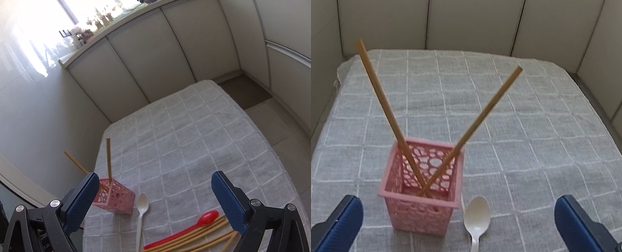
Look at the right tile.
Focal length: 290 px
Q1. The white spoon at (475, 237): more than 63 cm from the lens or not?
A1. no

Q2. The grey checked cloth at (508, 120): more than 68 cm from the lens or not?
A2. no

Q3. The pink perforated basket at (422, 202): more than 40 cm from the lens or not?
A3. no

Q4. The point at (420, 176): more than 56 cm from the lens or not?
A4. no

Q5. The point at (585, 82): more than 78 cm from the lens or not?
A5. yes

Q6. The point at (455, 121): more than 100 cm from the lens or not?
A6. no

